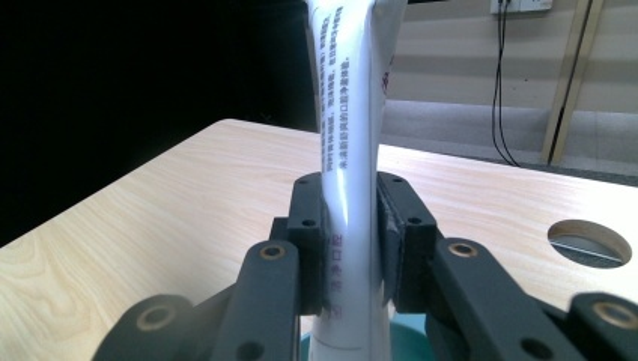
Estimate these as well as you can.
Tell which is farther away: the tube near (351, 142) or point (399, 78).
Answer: Point (399, 78)
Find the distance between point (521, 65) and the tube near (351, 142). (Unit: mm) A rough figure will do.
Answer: Approximately 1321 millimeters
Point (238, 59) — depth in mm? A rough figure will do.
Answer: Approximately 1240 millimeters
